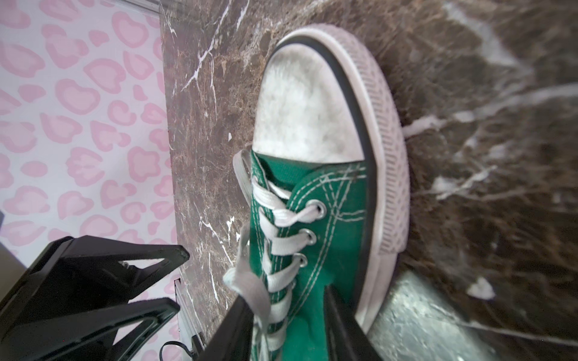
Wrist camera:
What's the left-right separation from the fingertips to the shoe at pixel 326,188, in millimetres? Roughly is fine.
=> 17 to the right
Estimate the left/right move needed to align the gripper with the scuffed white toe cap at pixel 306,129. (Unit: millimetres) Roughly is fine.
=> 9 to the right
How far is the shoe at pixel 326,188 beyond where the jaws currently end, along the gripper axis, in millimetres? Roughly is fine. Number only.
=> 14
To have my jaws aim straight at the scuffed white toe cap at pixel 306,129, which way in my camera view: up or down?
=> up
